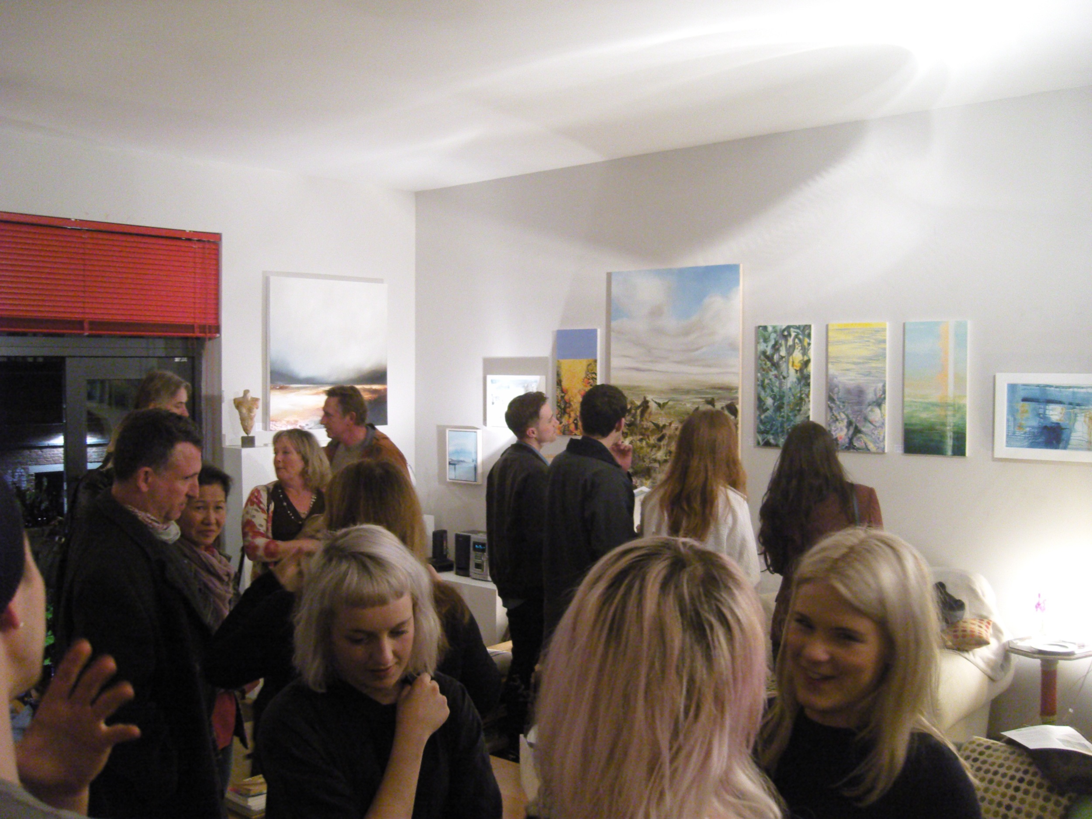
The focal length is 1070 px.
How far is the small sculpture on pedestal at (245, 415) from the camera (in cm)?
583.0
